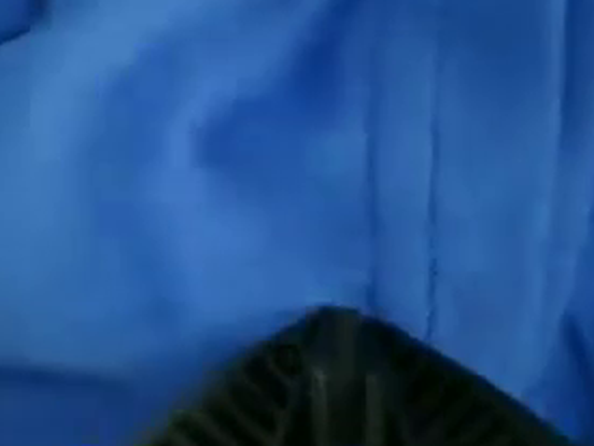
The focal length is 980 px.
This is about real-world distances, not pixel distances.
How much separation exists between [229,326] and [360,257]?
0.019 metres

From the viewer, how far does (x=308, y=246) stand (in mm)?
124

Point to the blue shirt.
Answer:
(366, 52)

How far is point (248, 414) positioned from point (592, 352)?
4.7 centimetres

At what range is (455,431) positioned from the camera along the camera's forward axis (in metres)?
0.103

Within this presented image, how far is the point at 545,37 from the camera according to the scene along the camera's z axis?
0.111 meters

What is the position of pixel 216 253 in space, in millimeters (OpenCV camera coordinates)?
(-10, 4, 124)

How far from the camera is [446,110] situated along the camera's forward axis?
117mm

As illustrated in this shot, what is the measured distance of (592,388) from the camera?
12.7 centimetres

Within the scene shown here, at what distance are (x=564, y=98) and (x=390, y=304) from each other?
1.33 inches

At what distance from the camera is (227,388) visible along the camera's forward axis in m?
0.111

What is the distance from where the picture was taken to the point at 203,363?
12.6 cm

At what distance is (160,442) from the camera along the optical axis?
0.335ft

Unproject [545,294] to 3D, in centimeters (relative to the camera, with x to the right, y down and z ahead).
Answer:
(3.1, 0.9, 12.1)

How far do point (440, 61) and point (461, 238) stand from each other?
0.022m
